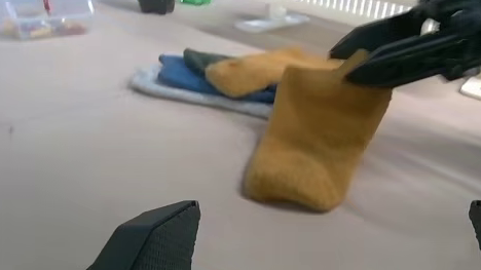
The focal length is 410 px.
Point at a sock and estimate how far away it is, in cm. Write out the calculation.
Position in the image: (326, 118)
Edges: (272, 112), (366, 147)
Size in the image = sqrt((366 - 272)^2 + (147 - 112)^2) = 100 px
True size ≈ 7.3 cm
Depth = focal length * true size / size in the image = 410 * 7.3 / 100 = 29.9 cm
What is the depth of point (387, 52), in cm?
25.6
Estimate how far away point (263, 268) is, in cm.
21.1
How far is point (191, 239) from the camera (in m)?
0.096
